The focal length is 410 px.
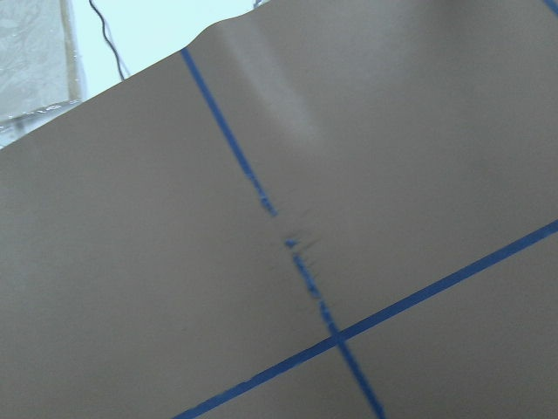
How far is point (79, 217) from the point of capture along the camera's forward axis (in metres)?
0.491

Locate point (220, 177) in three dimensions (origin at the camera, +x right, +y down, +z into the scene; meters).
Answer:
(-0.069, -0.040, 0.471)

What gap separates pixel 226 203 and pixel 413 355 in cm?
25.1

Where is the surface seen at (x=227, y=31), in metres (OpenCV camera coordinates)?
(-0.065, -0.229, 0.516)

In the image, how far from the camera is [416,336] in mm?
396

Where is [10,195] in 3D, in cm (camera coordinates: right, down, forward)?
(-34.2, -2.1, 51.5)

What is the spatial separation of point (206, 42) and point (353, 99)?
0.675ft

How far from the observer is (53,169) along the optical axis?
1.684 ft

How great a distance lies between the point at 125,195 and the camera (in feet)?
1.596

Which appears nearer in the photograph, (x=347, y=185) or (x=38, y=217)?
(x=347, y=185)

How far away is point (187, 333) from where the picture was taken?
1.428 ft

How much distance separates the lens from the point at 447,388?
0.380m

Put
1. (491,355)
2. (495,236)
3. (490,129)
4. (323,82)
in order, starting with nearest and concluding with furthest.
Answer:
1. (491,355)
2. (495,236)
3. (490,129)
4. (323,82)

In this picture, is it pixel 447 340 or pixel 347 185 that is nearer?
pixel 447 340

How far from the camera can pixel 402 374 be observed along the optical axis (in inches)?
15.35

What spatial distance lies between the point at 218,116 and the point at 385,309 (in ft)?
0.956

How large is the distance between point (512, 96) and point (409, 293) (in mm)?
241

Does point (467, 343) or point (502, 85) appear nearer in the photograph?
point (467, 343)

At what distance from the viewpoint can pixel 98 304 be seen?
46.0 cm

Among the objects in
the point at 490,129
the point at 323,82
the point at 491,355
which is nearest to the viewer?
the point at 491,355

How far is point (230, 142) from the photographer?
1.574ft

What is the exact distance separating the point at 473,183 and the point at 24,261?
1.713 feet

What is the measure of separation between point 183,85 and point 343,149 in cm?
22.0
